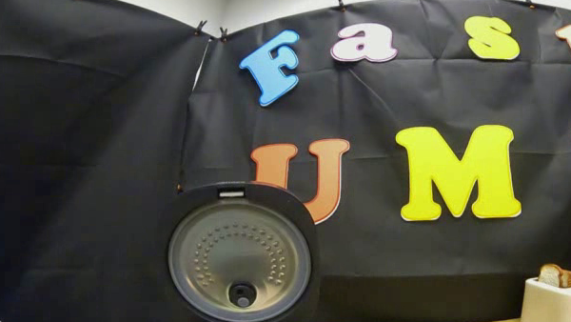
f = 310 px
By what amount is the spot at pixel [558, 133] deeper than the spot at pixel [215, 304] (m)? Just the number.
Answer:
0.225
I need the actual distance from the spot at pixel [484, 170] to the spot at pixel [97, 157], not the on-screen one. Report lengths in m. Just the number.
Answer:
1.095
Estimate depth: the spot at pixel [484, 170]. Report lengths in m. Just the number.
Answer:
0.657
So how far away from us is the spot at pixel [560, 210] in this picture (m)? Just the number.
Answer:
0.539
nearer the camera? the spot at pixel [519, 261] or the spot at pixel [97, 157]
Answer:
spot at pixel [519, 261]
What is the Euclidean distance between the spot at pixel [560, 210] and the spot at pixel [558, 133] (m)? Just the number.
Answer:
0.244
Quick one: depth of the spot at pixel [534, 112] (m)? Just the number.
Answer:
0.627
